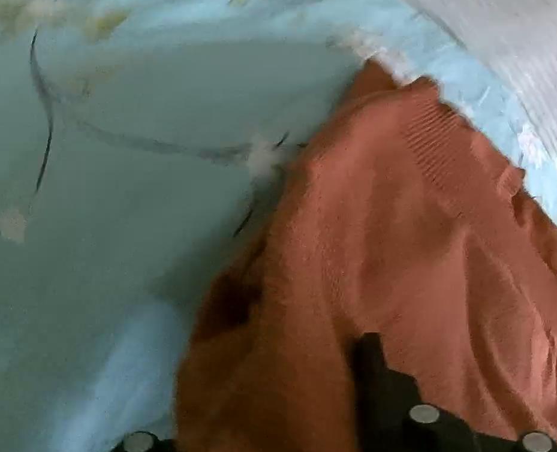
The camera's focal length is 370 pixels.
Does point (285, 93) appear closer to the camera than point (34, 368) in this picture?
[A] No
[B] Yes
[A]
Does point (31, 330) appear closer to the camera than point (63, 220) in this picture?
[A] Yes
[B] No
[A]
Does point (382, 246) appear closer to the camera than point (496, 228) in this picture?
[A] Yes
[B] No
[A]
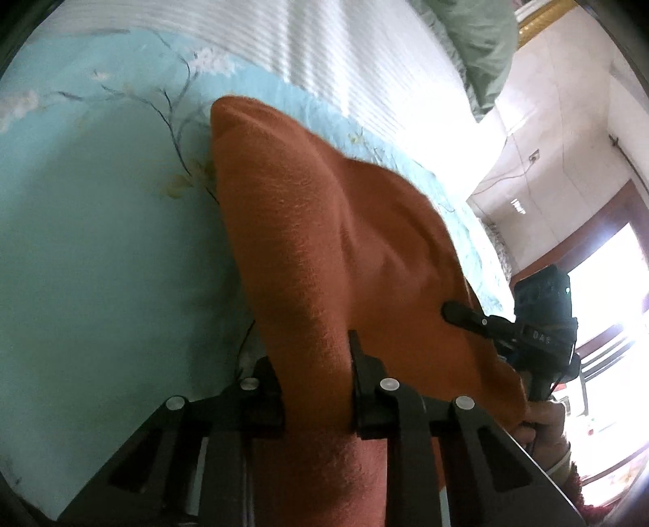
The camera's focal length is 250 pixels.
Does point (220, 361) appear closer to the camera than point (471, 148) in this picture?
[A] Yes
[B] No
[A]
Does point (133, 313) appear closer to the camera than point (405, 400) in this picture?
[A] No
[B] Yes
[A]
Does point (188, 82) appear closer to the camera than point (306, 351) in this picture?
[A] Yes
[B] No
[B]
